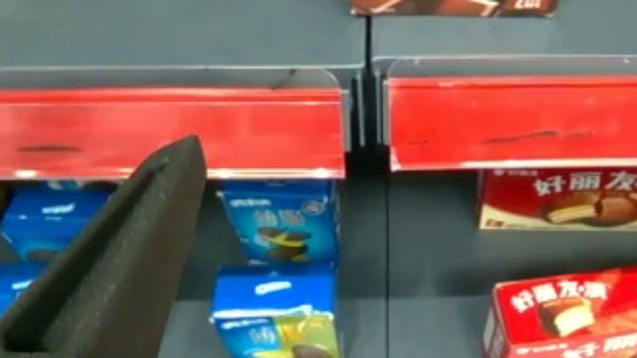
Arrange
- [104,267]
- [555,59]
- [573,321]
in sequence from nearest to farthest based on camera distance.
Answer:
[104,267] → [555,59] → [573,321]

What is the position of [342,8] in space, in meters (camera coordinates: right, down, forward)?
(0.012, -0.080, 0.302)

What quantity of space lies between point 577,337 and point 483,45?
33.7cm

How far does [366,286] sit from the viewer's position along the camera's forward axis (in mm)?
674

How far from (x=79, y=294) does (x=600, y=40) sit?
26.3 cm

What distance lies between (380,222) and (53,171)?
459 millimetres

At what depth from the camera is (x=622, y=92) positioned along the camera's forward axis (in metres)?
0.28

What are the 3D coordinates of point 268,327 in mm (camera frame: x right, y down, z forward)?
(-40, 125, 547)

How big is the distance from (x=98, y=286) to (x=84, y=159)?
221 mm

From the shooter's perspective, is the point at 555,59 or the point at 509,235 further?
the point at 509,235

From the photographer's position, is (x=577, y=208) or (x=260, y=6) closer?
(x=260, y=6)

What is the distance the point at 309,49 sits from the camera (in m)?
0.29

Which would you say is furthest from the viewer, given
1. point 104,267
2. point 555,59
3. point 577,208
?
point 577,208

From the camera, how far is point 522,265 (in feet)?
2.18

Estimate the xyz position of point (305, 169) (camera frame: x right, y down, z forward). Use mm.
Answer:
(-5, -5, 299)

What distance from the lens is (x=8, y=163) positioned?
0.985 feet

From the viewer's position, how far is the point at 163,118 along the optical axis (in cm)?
28.6

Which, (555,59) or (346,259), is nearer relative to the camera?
(555,59)

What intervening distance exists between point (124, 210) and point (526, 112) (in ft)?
0.73

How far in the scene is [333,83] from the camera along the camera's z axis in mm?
282

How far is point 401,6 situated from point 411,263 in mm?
432

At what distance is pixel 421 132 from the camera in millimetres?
289

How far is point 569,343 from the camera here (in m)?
0.52
